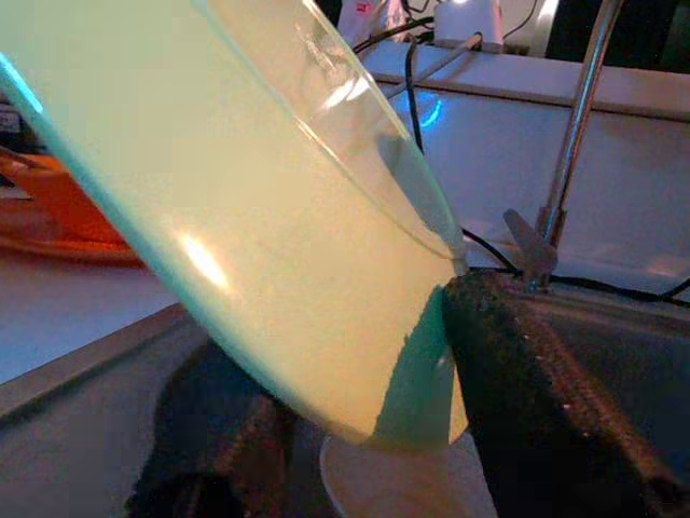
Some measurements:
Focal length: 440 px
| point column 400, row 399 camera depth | 3.3 in |
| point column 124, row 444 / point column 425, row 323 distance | 4.5 in |
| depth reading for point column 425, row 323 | 3.8 in |
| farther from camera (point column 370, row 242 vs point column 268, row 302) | point column 370, row 242 |
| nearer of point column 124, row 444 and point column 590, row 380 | point column 590, row 380 |
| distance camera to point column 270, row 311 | 2.6 in |
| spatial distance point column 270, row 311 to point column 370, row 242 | 1.3 in |
